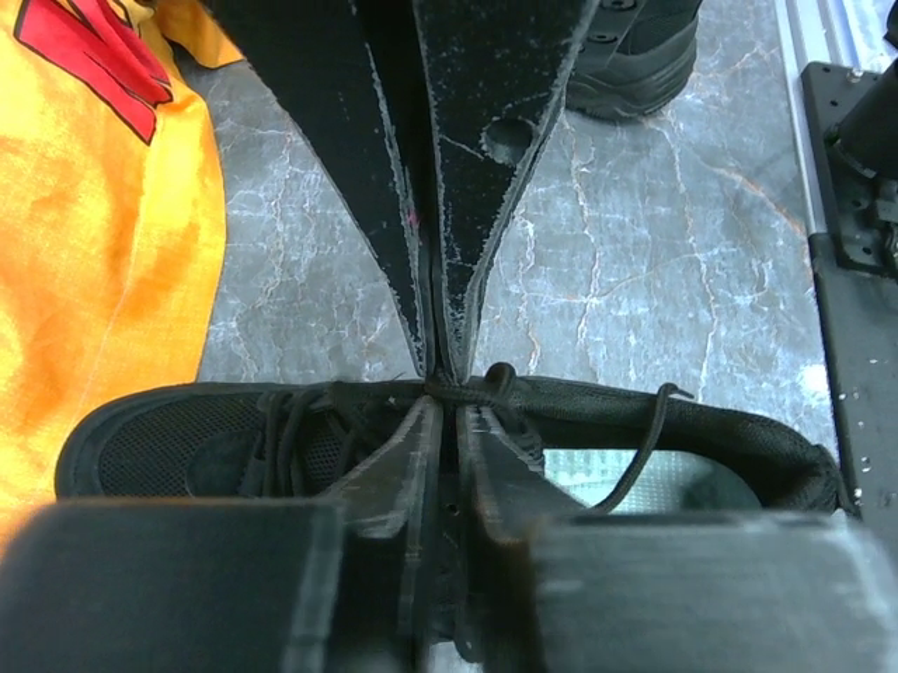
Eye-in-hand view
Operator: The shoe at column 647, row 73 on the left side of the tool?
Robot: no
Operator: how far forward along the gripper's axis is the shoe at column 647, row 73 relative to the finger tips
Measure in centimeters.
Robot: 28 cm
